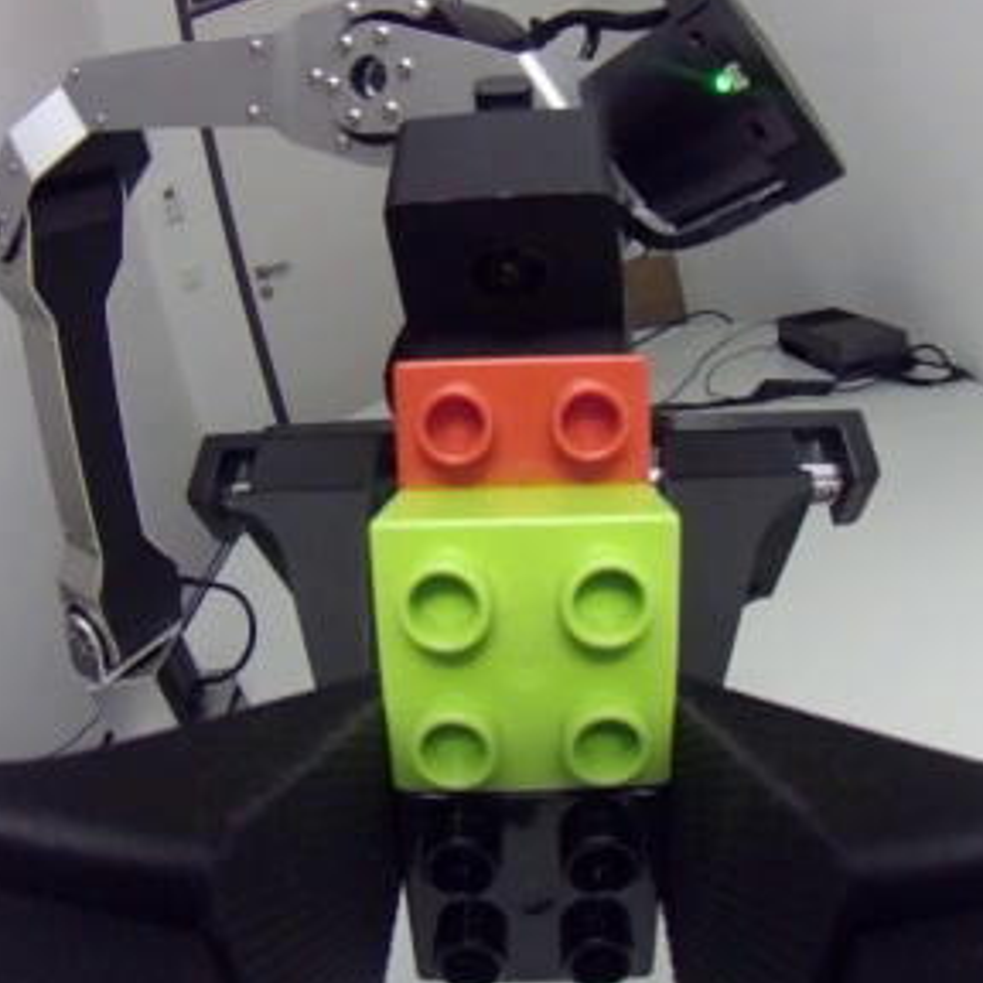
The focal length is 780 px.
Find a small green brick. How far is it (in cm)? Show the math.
Location: (523, 575)
Endpoints: (376, 642), (676, 635)
Apparent span = √((676 - 376)² + (642 - 635)²) = 300 px
True span ≈ 3.4 cm
Distance from the camera = focal length × true span / apparent span = 780 × 3.4 / 300 = 8.8 cm
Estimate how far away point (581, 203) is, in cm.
13.0
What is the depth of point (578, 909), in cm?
8.8
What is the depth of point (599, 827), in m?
0.09
